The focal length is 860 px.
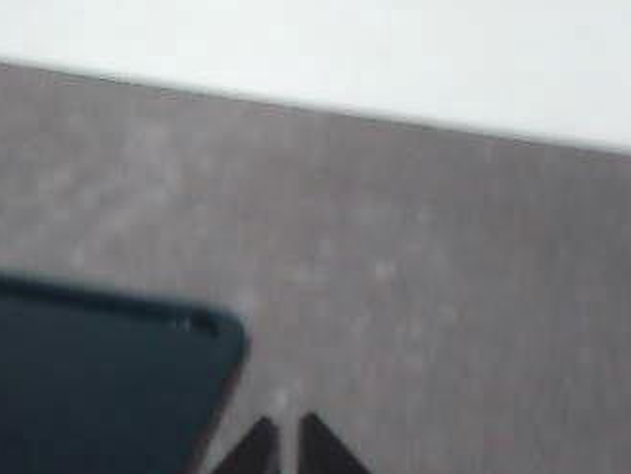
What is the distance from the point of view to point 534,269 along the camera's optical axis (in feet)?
1.654

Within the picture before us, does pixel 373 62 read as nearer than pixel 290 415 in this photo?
No

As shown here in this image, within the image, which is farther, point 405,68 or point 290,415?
point 405,68

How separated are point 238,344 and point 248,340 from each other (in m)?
0.015

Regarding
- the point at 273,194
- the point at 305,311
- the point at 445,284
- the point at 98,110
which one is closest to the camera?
the point at 305,311

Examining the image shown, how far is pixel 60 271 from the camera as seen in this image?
0.445 m

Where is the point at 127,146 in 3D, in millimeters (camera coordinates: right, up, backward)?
(-134, 65, -613)

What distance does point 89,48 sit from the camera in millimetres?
755

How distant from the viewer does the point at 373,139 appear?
2.221 feet

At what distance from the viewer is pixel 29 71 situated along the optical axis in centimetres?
74.6

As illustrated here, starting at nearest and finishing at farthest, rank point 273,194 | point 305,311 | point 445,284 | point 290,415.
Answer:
point 290,415 → point 305,311 → point 445,284 → point 273,194

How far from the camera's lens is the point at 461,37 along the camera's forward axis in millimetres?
699

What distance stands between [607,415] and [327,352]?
0.126 m

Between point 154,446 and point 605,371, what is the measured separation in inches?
8.61

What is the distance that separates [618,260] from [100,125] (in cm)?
37.5

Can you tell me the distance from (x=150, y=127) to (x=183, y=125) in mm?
25

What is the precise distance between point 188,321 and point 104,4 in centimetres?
42.6

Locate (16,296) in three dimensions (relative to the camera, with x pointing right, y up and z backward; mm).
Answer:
(-145, -29, -414)

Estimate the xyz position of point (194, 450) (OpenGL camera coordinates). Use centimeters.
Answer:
(-4.6, -8.1, -32.9)

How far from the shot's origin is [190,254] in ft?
1.568

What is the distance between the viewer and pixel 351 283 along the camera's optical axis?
1.533ft

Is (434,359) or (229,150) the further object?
(229,150)

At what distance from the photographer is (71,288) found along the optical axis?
1.366 feet
